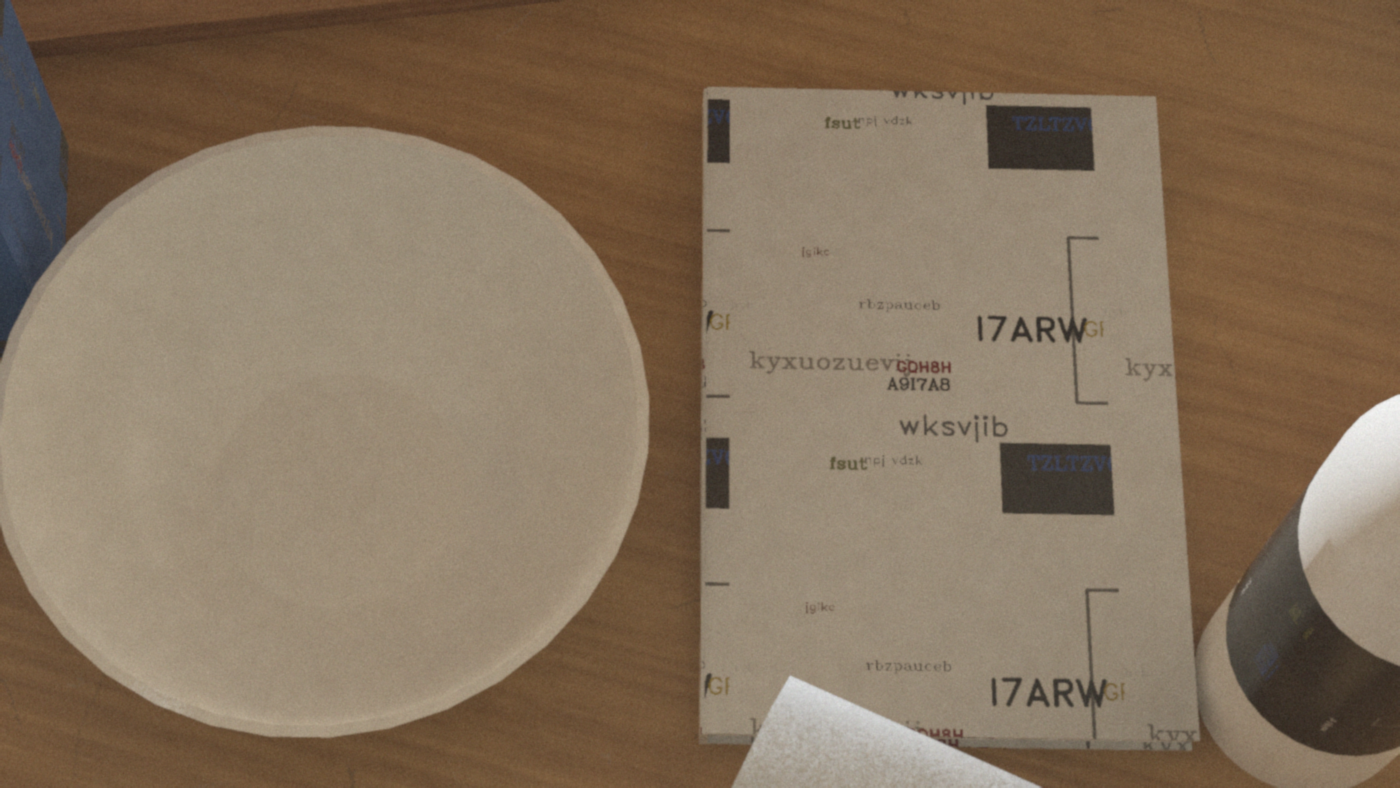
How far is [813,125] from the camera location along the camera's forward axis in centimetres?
75.5

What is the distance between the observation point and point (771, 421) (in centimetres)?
72.0

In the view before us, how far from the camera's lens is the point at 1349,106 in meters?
0.776

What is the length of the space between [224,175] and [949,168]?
205 millimetres

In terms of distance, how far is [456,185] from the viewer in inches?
27.68

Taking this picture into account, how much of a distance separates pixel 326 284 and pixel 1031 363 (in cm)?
19.7

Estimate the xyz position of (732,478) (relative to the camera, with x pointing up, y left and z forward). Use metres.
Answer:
(-0.023, -0.009, 0.713)

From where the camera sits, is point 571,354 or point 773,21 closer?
point 571,354

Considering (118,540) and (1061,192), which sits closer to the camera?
(118,540)

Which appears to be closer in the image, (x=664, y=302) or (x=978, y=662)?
(x=978, y=662)

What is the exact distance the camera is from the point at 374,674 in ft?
2.244

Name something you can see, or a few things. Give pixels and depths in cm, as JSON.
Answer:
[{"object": "bowl", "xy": [320, 431], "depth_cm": 72.2}]

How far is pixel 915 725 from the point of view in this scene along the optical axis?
2.260ft

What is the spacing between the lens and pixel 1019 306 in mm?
736

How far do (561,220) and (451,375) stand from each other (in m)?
0.064

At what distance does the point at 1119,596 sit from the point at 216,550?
0.244 metres

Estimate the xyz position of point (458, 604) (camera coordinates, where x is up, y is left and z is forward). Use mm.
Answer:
(-56, 65, 700)

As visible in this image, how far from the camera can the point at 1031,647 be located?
27.49 inches
